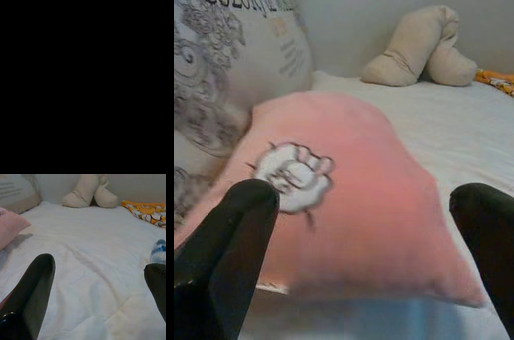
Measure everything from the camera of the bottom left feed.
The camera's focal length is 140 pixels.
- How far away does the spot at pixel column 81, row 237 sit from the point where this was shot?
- 60.4 cm
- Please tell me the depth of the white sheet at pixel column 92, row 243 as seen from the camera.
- 54.9 cm
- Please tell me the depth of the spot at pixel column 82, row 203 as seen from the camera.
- 114.8 cm
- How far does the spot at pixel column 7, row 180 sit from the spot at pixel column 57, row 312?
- 87.8 cm
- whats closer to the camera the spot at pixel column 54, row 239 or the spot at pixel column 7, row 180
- the spot at pixel column 54, row 239
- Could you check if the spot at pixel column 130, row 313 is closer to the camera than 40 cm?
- yes
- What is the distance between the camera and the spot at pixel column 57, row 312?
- 28.0 cm
